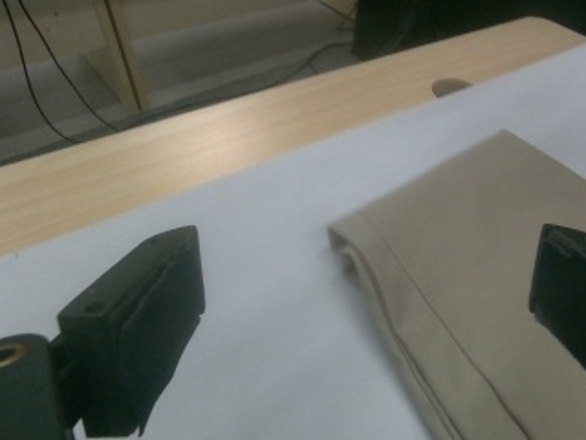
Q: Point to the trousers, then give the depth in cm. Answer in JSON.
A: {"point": [489, 228], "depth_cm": 21.6}
